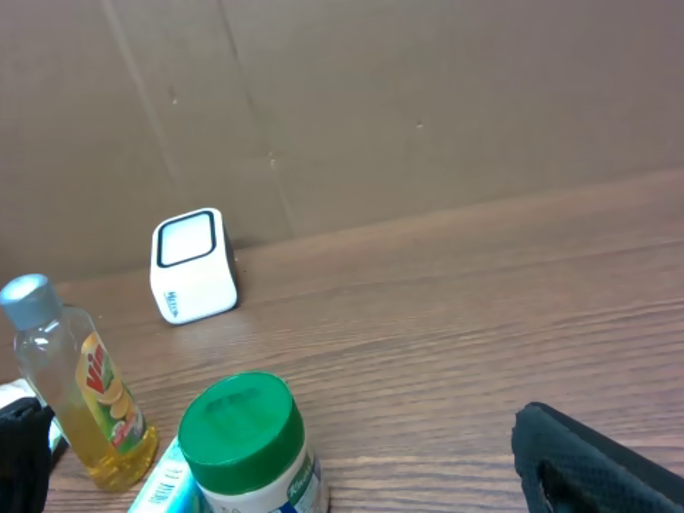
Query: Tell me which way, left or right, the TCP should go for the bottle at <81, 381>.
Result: Left
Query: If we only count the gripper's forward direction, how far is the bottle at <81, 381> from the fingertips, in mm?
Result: Approx. 170 millimetres
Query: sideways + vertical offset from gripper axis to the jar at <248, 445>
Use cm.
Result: Left: 2.3 centimetres and down: 11.1 centimetres
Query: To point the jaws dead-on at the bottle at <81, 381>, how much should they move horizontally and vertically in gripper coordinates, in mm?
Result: Left: 142 millimetres and down: 132 millimetres
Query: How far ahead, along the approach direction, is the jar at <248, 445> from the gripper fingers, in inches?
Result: Approx. 3.8 inches
